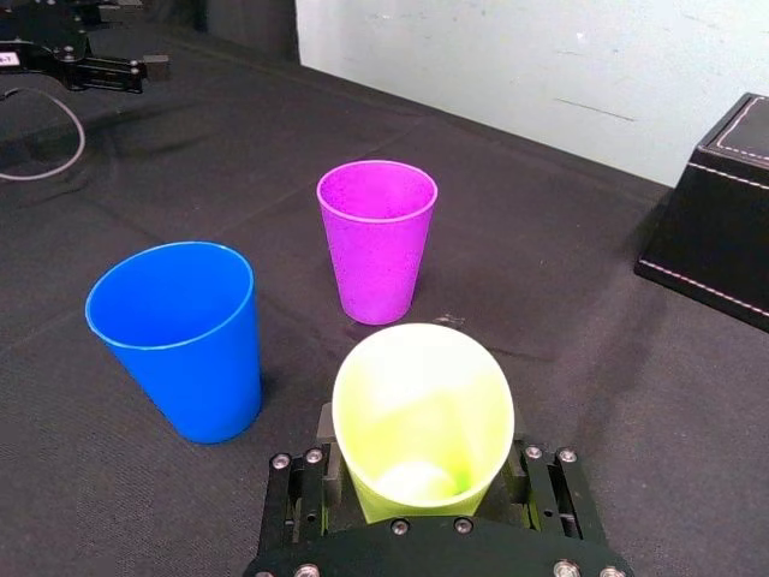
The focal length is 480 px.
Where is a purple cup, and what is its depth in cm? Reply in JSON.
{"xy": [374, 239], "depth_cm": 23.4}
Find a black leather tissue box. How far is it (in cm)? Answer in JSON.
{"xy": [720, 218], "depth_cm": 27.8}
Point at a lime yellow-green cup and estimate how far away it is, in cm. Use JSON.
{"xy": [422, 421], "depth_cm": 19.0}
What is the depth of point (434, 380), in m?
0.180
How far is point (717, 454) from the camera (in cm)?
23.1
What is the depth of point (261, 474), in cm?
21.7
